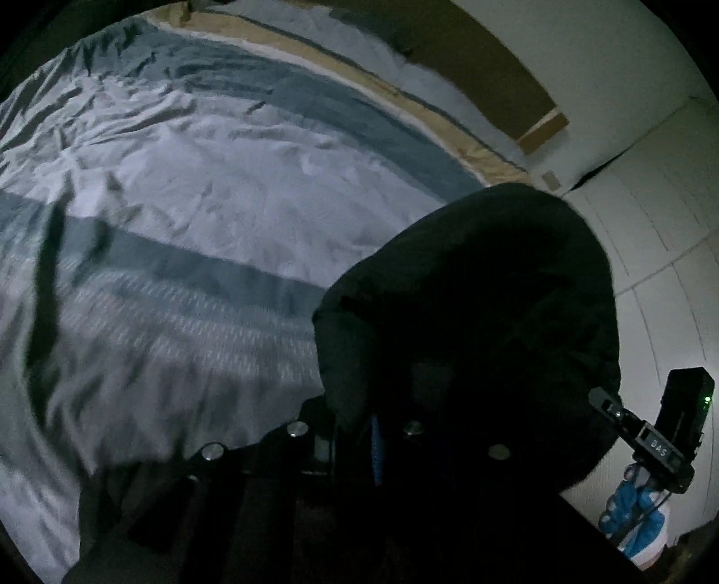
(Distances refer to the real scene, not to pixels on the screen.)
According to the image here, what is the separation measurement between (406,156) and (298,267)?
16.93 inches

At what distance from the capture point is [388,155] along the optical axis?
52.3 centimetres

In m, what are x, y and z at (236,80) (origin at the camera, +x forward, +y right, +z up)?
(0.385, -0.237, 0.415)

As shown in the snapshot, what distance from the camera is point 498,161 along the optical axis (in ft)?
3.04

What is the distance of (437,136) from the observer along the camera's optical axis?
799 millimetres

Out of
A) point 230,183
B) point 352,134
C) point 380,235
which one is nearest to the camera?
point 230,183

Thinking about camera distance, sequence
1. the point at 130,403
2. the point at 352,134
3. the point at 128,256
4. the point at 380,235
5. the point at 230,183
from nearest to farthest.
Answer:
the point at 130,403, the point at 128,256, the point at 230,183, the point at 380,235, the point at 352,134

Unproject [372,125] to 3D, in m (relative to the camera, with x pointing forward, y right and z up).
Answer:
(0.558, 0.031, 0.383)

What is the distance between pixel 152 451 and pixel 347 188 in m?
0.40

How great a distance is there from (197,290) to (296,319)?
0.328 feet

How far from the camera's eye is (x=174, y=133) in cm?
26.9

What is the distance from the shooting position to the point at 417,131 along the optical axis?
0.71m

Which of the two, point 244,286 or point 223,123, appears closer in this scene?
point 244,286

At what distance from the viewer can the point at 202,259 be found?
236 mm

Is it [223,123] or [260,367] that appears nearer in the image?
[260,367]

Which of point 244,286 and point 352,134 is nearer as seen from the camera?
point 244,286

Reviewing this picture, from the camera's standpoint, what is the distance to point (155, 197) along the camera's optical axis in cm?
22.8

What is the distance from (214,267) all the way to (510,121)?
4.829ft

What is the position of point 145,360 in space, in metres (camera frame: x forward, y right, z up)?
(0.172, -0.175, -0.054)

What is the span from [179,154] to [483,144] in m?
1.04

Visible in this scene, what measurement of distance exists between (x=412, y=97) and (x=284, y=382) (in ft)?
3.16

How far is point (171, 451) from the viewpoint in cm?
15.0

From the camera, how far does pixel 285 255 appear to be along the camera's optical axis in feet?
0.95
